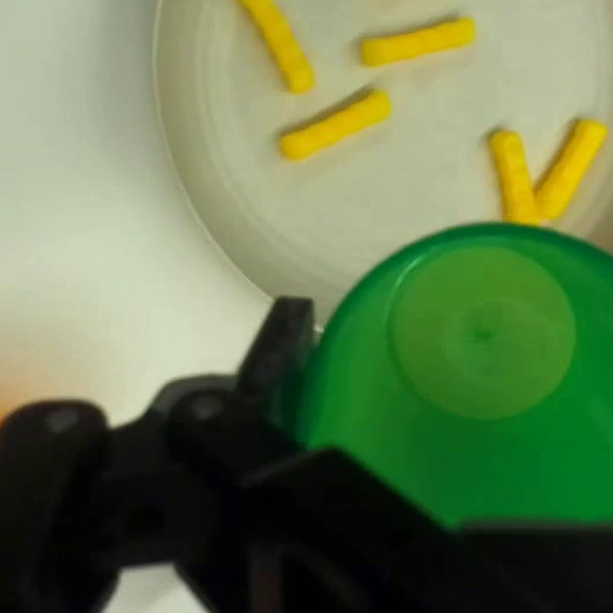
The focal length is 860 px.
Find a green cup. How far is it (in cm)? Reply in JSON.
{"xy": [502, 404], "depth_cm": 14.0}
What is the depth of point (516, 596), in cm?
7.5
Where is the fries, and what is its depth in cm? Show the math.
Position in the image: (419, 42)
Opposite edges: (361, 55), (475, 28)
Size in pixels = √((475 - 361)² + (55 - 28)²) = 117 px
Real size ≈ 5.4 cm
Depth = focal length × real size / size in pixels = 860 × 5.4 / 117 = 39.7 cm
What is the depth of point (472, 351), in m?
0.144
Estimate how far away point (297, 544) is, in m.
0.090
